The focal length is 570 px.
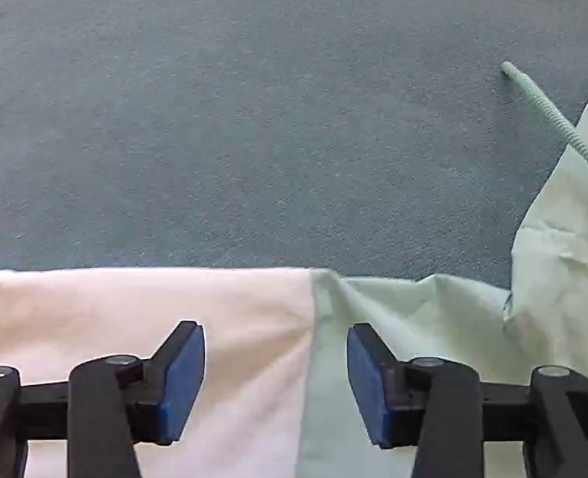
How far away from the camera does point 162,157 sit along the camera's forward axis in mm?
240

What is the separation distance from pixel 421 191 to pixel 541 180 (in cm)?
5.3

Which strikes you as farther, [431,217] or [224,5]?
[224,5]

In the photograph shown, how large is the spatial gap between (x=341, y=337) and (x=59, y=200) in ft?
0.445

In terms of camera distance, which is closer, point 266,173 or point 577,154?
point 577,154

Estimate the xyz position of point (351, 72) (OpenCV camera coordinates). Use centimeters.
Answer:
(2.7, -7.5, 25.3)

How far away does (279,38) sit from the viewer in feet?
0.875

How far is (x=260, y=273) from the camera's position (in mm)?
199

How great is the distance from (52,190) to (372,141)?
14.1 centimetres

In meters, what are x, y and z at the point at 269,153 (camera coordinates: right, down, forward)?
(-0.010, -0.035, 0.236)

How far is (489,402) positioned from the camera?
94 millimetres

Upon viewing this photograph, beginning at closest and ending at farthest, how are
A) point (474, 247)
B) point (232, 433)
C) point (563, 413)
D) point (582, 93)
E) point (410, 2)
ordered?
point (563, 413)
point (232, 433)
point (474, 247)
point (582, 93)
point (410, 2)

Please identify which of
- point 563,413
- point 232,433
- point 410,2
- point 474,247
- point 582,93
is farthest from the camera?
point 410,2

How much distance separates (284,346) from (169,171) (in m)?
0.094

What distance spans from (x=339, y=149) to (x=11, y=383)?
0.173m

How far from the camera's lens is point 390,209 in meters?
0.221

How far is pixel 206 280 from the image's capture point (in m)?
0.196

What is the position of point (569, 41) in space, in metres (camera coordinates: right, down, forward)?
(0.141, -0.098, 0.256)

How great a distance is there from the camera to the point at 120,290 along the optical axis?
0.191m

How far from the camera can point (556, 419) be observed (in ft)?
0.252

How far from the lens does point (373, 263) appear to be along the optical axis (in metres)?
0.211

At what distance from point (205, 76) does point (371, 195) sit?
99mm

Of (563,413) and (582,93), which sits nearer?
(563,413)
